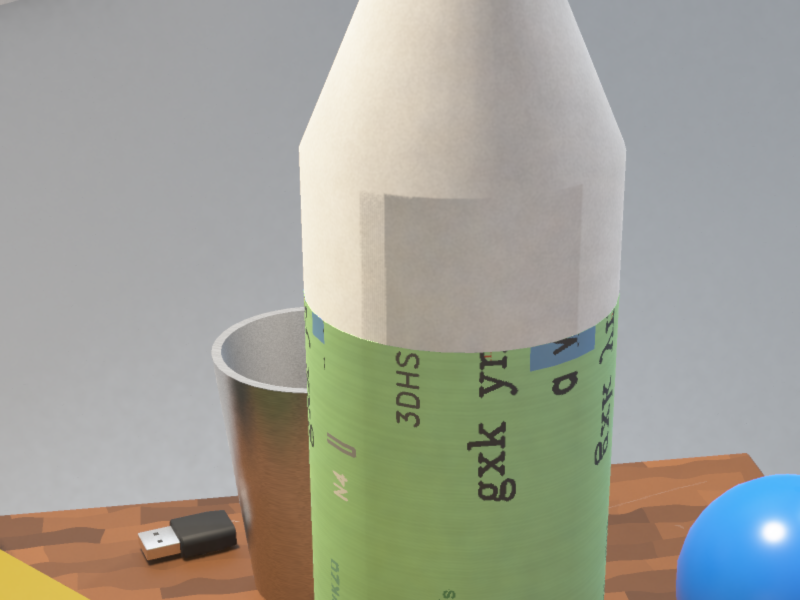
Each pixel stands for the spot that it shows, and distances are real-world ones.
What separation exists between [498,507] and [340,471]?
39mm

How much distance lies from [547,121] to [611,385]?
74 millimetres

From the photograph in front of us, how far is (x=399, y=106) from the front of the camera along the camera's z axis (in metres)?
0.334

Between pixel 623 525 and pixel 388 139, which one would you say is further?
pixel 623 525

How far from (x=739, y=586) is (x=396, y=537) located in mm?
124

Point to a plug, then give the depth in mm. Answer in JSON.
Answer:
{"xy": [190, 536], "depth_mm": 543}

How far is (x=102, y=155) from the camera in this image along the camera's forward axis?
3.061 metres

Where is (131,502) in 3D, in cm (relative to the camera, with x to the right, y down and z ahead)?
(-31.5, 23.7, 183.5)

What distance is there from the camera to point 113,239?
263.5 centimetres

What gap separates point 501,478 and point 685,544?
0.425 feet

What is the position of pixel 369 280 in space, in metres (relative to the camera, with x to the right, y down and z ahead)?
(-0.007, -0.004, 0.345)

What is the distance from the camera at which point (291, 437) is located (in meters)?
0.480

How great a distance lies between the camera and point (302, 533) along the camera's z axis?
498 millimetres

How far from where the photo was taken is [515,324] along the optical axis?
34.4 cm

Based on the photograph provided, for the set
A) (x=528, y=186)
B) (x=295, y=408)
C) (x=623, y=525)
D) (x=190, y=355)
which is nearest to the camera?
(x=528, y=186)

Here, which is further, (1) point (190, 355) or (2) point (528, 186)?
(1) point (190, 355)

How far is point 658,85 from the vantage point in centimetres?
349.9

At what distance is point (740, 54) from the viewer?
12.299ft
